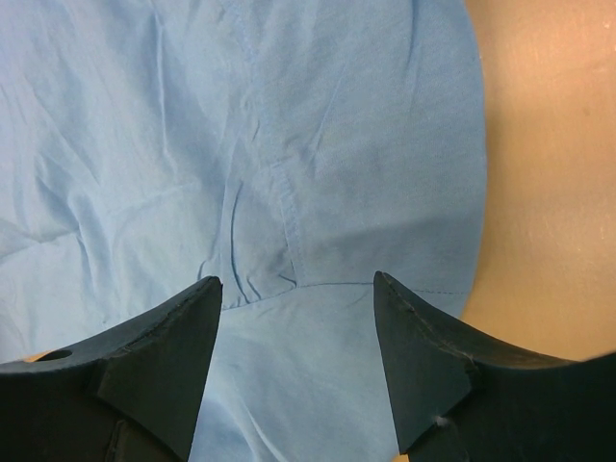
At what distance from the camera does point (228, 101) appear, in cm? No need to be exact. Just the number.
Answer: 19
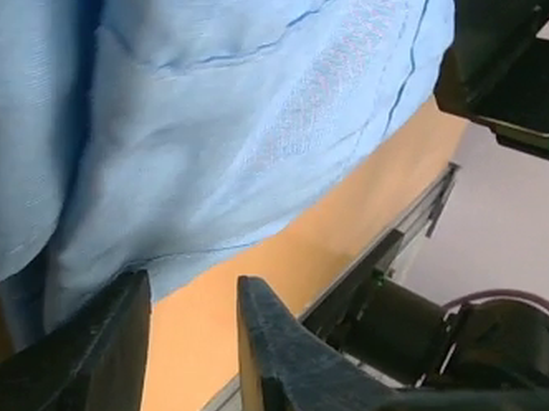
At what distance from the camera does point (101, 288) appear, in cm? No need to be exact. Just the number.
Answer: 13
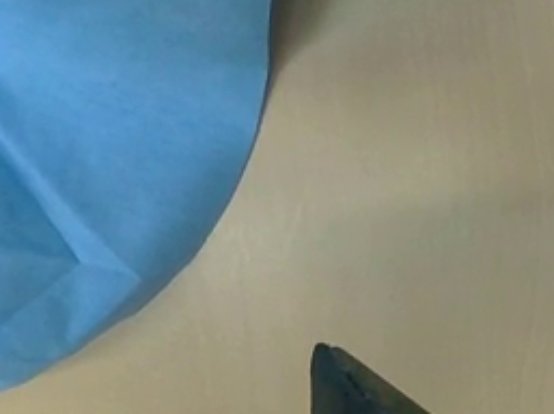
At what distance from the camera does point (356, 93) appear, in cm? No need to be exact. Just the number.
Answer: 21
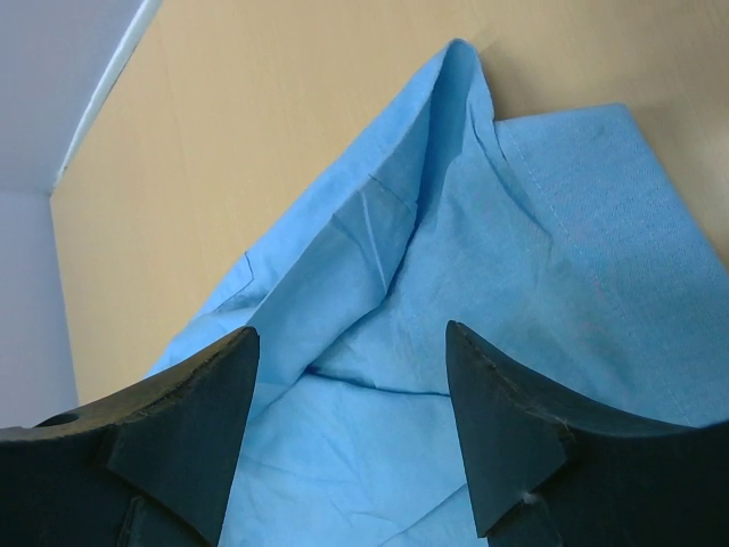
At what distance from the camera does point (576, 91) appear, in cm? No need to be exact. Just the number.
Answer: 18
